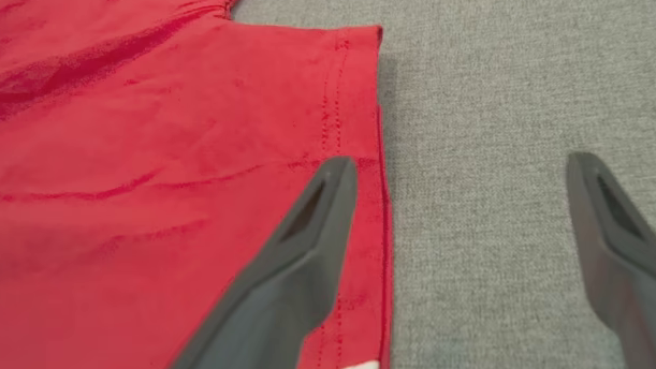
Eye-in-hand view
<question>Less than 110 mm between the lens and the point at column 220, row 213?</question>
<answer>No.</answer>
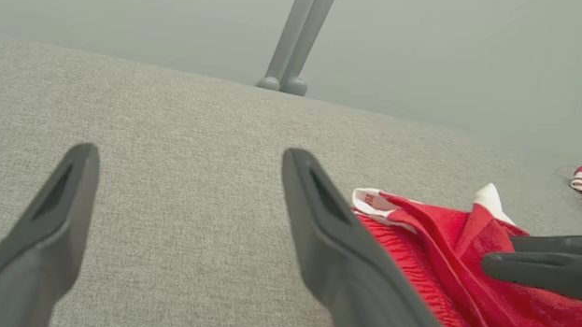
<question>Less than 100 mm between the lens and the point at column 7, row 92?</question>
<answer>No.</answer>
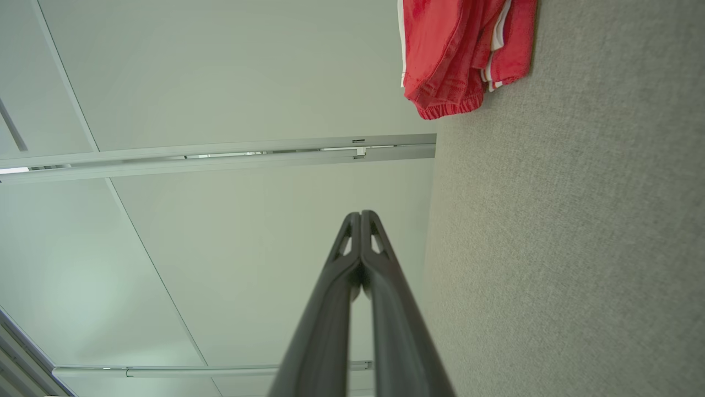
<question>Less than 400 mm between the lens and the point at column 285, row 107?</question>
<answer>No.</answer>
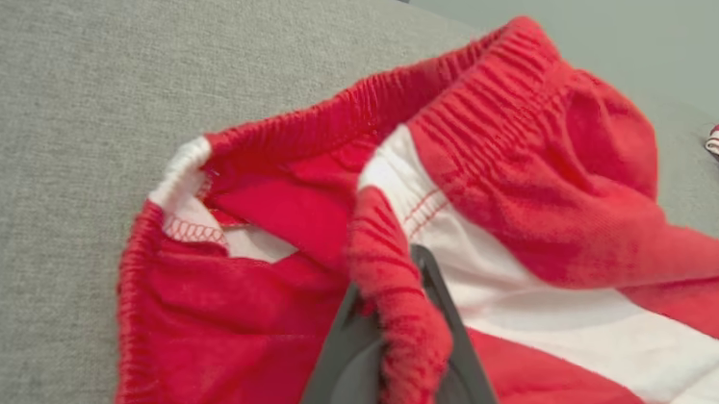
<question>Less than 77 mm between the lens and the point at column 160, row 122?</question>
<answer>No.</answer>
